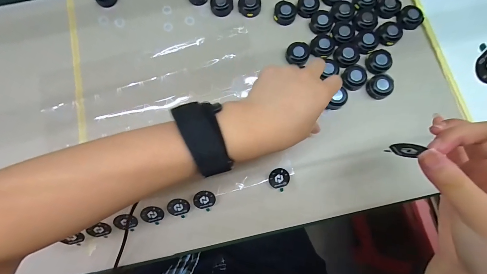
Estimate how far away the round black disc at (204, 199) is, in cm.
26.2
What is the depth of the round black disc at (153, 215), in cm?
25.7
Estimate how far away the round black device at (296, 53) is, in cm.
29.9
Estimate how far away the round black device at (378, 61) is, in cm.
29.7
